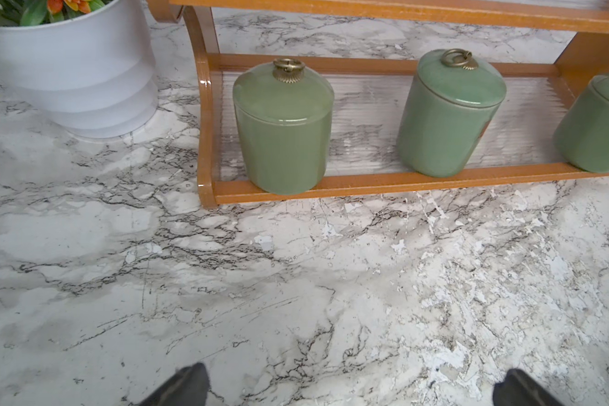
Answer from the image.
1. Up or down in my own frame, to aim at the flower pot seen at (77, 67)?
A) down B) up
B
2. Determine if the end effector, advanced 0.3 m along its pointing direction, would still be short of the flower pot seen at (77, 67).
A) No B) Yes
A
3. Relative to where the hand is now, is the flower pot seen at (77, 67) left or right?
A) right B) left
B
